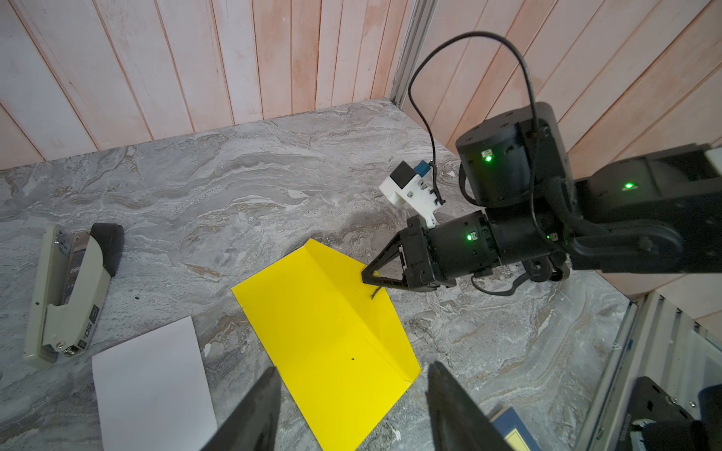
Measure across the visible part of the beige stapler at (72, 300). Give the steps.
Real span: about 13.5 cm
Endpoints: (63, 353), (84, 230)
Apparent span = sqrt((84 - 63)^2 + (353 - 230)^2) = 125 px
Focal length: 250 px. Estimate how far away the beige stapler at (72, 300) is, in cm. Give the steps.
Depth = focal length * real span / apparent span = 250 * 13.5 / 125 = 27.0 cm
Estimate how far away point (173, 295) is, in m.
0.308
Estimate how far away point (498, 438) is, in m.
0.061
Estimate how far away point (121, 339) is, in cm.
27.3
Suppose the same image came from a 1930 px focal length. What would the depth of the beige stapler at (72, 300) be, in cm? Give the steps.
Depth = focal length * real span / apparent span = 1930 * 13.5 / 125 = 208.4 cm
